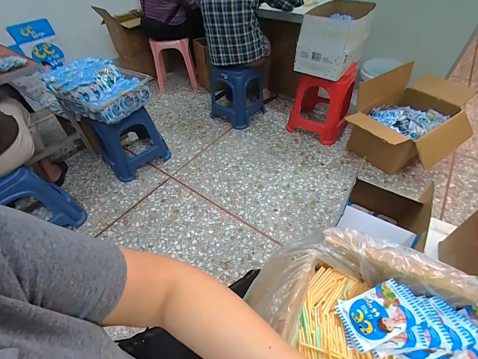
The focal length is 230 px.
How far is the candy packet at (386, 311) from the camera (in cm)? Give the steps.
Endpoints: (339, 316), (424, 317)
Actual span ≈ 13.3 cm
Span in pixels = √((424 − 339)² + (317 − 316)²) = 85 px
Depth = focal length × actual span ÷ span in pixels = 230 × 13.3 ÷ 85 = 36.0 cm
